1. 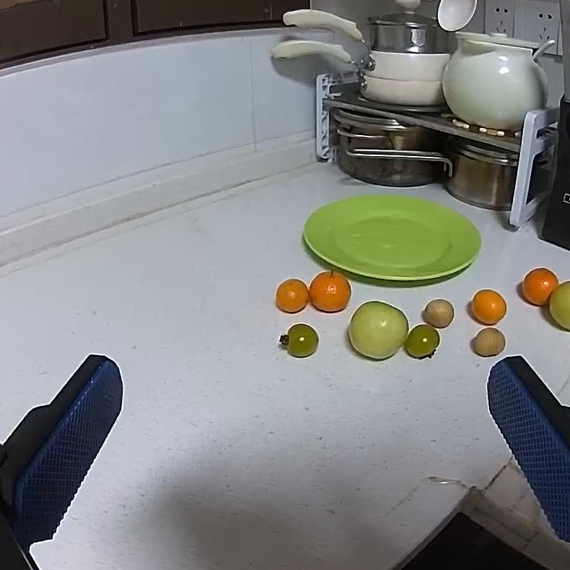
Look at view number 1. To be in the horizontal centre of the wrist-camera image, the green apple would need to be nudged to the left.
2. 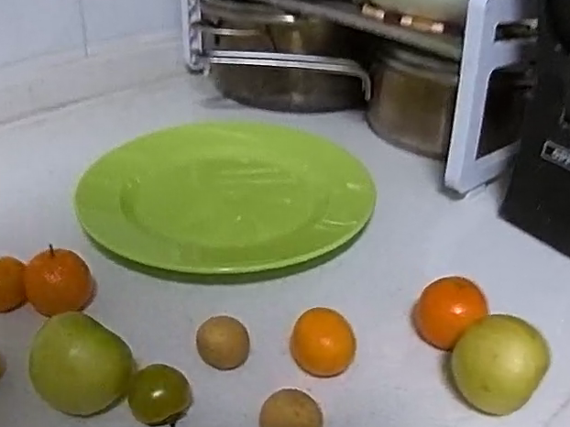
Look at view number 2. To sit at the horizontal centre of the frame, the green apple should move right.
